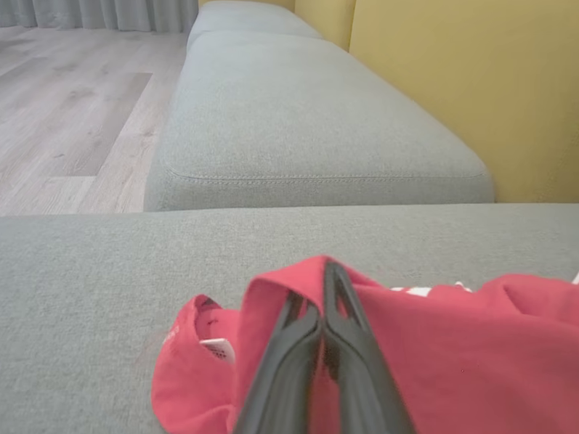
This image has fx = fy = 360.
1. Please report the distance between the lens and the spot at pixel column 112, row 122.
The spot at pixel column 112, row 122 sits 150.7 centimetres from the camera.
2. Say whether the spot at pixel column 179, row 34 sits closer to the lens than the spot at pixel column 576, row 229 does.
no
3. Which is at less depth: the spot at pixel column 221, row 181 or the spot at pixel column 372, row 244?
In the depth comparison of the spot at pixel column 221, row 181 and the spot at pixel column 372, row 244, the closer one is the spot at pixel column 372, row 244.
4. What's the range from the camera to the spot at pixel column 228, row 287?
The spot at pixel column 228, row 287 appears at a camera distance of 25.8 centimetres.
5. Taking depth into account, what's the distance between the spot at pixel column 513, row 199 and the spot at pixel column 112, row 122?
Taking depth into account, the spot at pixel column 513, row 199 and the spot at pixel column 112, row 122 are 147.2 centimetres apart.
6. How much distance separates the camera from the spot at pixel column 513, row 199?
From the viewpoint of this photo, the spot at pixel column 513, row 199 is 60.1 centimetres away.
7. How far would I have to move to get from the spot at pixel column 179, row 34 to the spot at pixel column 221, row 181 in a straight line?
The Euclidean distance from the spot at pixel column 179, row 34 to the spot at pixel column 221, row 181 measures 325.9 centimetres.
